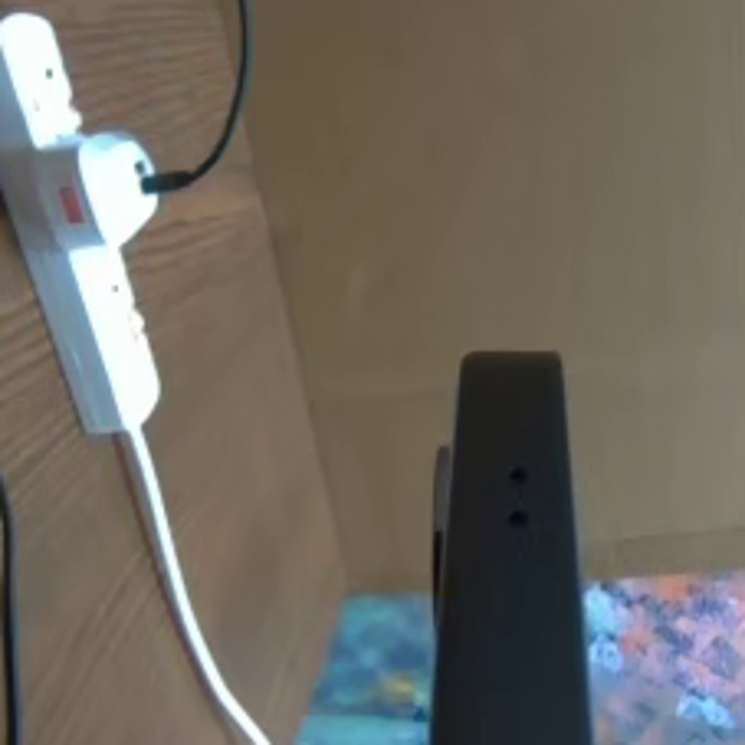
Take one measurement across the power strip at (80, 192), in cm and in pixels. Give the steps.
Actual size ≈ 20.2 cm
Edge pixels: (19, 13), (154, 405)
Apparent size = sqrt((154 - 19)^2 + (405 - 13)^2) = 415 px
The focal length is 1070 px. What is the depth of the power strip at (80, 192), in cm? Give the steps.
Distance from the camera = focal length * actual size / apparent size = 1070 * 20.2 / 415 = 52.1 cm
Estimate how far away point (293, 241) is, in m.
0.91
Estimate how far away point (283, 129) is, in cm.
87.4
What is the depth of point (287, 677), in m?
0.85
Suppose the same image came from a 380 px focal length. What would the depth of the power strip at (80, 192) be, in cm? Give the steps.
Distance from the camera = focal length * actual size / apparent size = 380 * 20.2 / 415 = 18.5 cm
